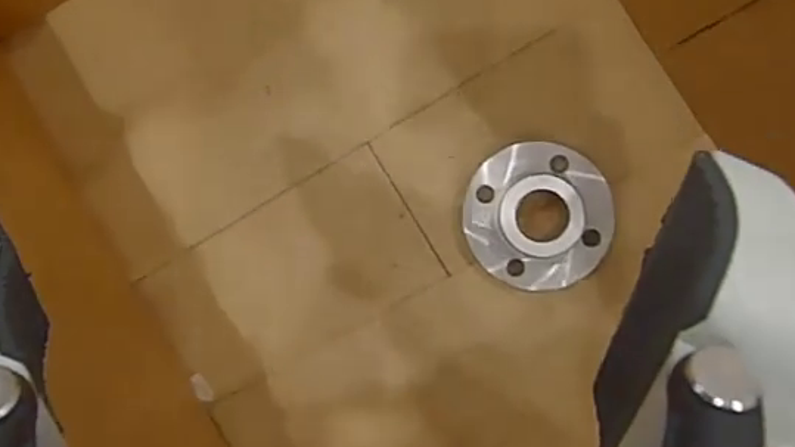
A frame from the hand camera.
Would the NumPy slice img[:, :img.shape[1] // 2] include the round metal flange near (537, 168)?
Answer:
No
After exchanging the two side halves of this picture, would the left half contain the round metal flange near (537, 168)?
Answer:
Yes
